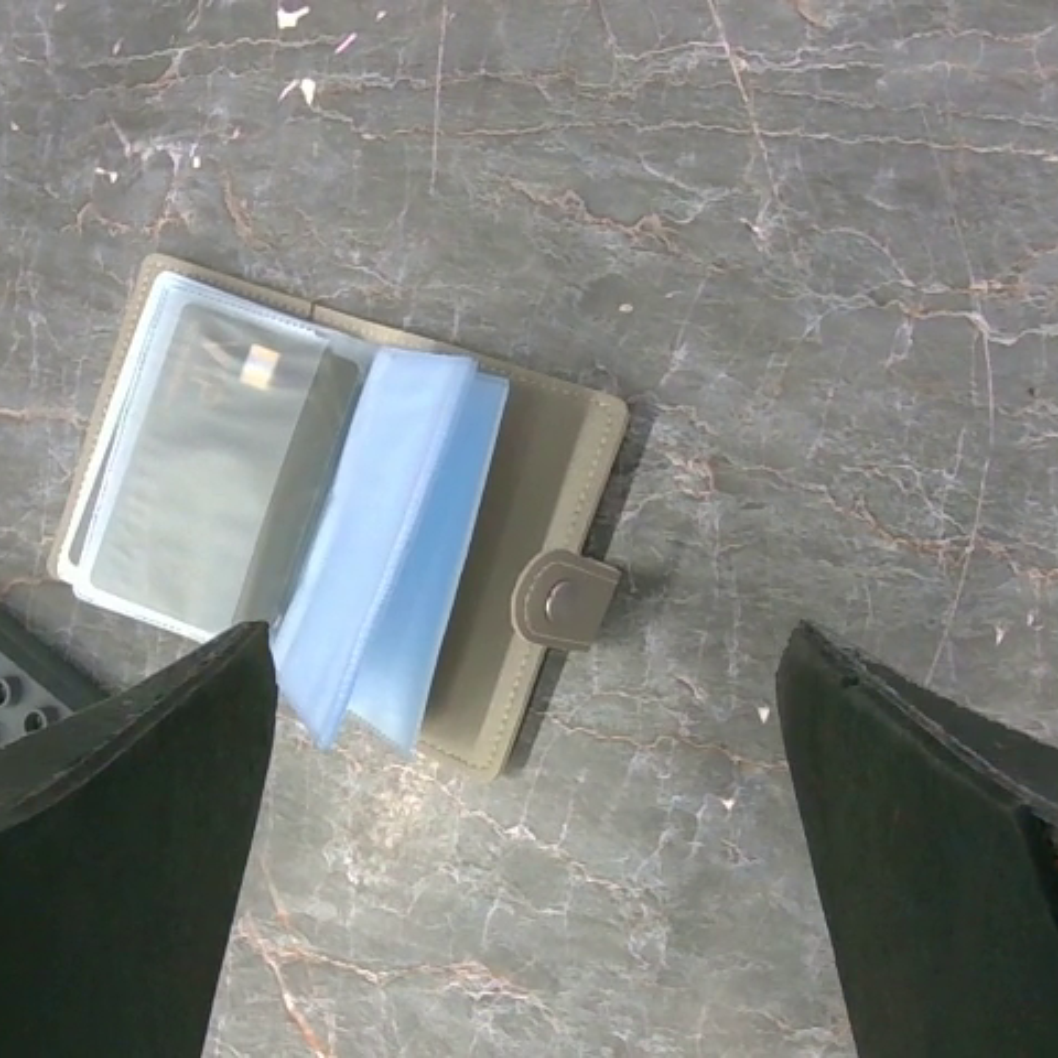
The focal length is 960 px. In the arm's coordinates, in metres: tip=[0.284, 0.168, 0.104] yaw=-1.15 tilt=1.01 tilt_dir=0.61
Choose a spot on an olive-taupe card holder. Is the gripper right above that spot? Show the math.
Olive-taupe card holder: pixel (536, 589)
Where the gripper would land: (641, 631)
Gap right in the image ~ -0.017 m
Gap up in the image ~ 0.010 m
Image right, in the arm's axes = (cos(yaw), sin(yaw)) = (cos(-1.15), sin(-1.15)) = (0.408, -0.913)
Image up, in the arm's axes = (-sin(yaw), cos(yaw)) = (0.913, 0.408)
Move = gap right * image right + gap up * image up = -0.017 * (0.408, -0.913) + 0.010 * (0.913, 0.408) = (0.002, 0.020) m
New position = tip + move = (0.284, 0.168) + (0.002, 0.020) = (0.286, 0.188) m
Distance to move = sqrt(0.002**2 + 0.020**2) = 0.02010 m
Lined up (within 0.02 m)? 0.02010 >= 0.02, so no
